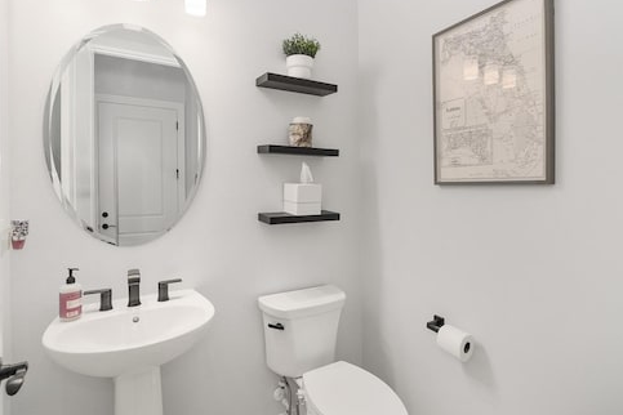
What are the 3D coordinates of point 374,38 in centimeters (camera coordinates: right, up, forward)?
(34, 92, 183)

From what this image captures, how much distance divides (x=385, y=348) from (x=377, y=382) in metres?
0.41

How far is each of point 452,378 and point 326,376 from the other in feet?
1.75

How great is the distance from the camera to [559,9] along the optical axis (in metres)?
1.09

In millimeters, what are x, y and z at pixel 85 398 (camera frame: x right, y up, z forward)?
(-868, -730, 1376)

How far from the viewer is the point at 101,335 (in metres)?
1.28

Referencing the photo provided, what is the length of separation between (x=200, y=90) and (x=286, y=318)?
43.0 inches

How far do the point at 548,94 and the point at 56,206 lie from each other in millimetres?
1765

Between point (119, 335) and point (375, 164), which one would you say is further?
point (375, 164)

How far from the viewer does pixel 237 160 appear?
64.1 inches

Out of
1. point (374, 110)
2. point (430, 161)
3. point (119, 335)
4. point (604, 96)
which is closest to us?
point (604, 96)

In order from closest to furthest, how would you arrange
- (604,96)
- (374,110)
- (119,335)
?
(604,96) → (119,335) → (374,110)

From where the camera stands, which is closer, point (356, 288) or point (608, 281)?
point (608, 281)

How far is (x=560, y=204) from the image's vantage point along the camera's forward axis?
1.14m

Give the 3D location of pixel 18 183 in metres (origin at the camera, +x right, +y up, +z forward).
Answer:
(-1.04, 0.09, 1.22)

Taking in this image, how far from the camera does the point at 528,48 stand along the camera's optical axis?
116cm

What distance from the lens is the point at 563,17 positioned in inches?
42.4

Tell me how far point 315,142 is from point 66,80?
1119mm

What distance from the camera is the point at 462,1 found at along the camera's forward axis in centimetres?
138

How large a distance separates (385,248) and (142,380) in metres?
1.22

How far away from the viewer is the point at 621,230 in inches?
39.8

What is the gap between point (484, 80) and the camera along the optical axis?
1307mm
